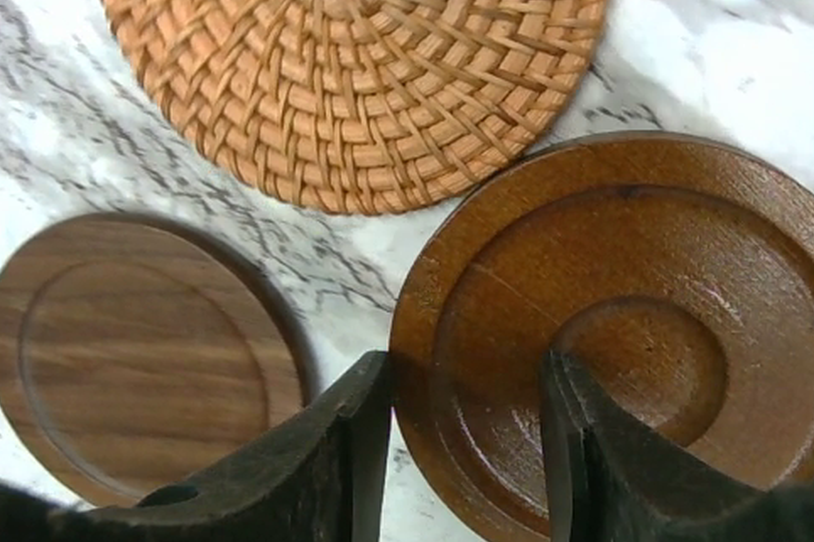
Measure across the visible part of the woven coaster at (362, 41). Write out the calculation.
Actual span ≈ 10.1 cm
Edges: (120, 43), (593, 43)
Span in the image = 593 − 120 = 473 px
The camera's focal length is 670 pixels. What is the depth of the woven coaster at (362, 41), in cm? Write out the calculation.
Depth = focal length × actual span ÷ span in the image = 670 × 10.1 ÷ 473 = 14.3 cm
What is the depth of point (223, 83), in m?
0.141
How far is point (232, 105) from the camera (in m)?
0.143
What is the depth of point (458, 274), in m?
0.141
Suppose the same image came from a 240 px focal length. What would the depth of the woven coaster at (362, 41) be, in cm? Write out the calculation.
Depth = focal length × actual span ÷ span in the image = 240 × 10.1 ÷ 473 = 5.1 cm
